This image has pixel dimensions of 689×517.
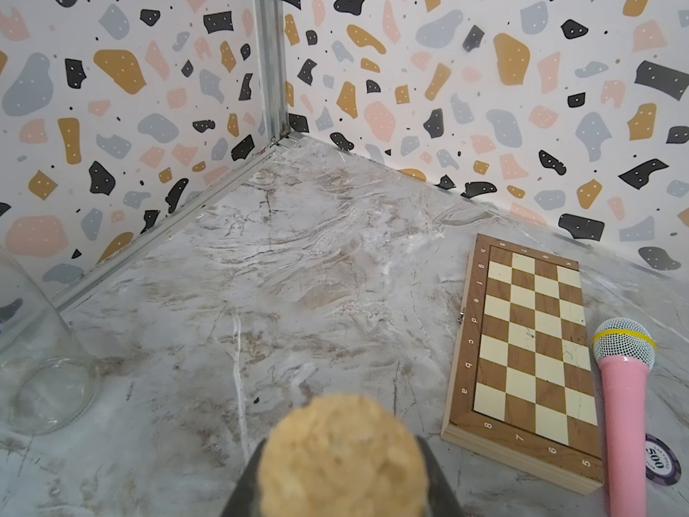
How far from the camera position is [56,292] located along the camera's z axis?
425 millimetres

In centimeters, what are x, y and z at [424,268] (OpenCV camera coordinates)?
(9.9, 1.1, 46.5)

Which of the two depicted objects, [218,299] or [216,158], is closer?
[218,299]

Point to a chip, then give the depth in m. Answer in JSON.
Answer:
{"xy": [663, 461], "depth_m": 0.333}

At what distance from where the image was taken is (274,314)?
1.339 feet

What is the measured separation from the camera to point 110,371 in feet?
1.169

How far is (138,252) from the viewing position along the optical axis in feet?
1.504

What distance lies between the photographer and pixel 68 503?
0.288 metres

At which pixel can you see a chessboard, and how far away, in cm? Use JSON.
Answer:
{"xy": [524, 355], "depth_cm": 35.8}

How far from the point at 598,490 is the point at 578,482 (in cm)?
3.0

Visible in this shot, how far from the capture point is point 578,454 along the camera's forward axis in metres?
0.304

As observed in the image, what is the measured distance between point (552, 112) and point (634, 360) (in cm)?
29.1

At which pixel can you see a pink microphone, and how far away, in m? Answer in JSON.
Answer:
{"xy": [621, 419], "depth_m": 0.326}

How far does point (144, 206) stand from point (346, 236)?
0.292 metres

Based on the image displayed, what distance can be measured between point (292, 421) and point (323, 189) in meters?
0.491

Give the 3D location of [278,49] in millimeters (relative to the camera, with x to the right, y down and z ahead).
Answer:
(-109, -322, 600)

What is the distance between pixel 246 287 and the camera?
430 mm

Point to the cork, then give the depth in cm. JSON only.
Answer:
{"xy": [342, 469], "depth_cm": 7.4}

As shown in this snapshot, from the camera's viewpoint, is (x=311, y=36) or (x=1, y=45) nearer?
(x=1, y=45)

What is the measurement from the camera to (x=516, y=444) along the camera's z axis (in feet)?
1.006
